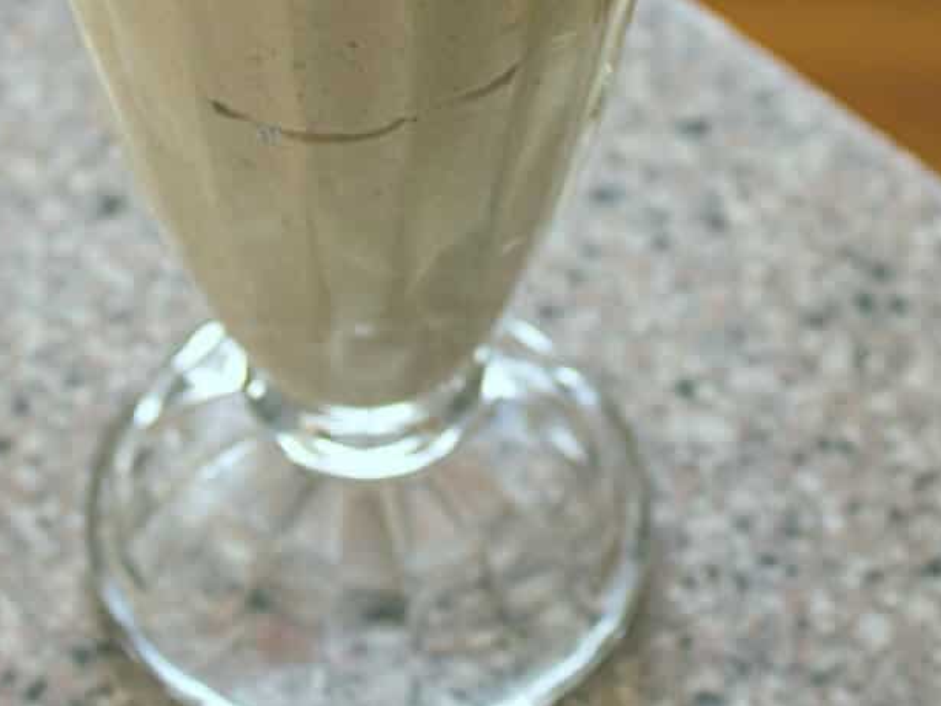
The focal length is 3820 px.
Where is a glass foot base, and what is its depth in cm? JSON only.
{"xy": [366, 552], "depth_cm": 52.0}
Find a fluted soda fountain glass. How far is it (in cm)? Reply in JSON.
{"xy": [359, 14], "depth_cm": 44.7}
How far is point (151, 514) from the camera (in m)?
0.522
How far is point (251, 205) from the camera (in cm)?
48.2
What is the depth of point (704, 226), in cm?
55.9
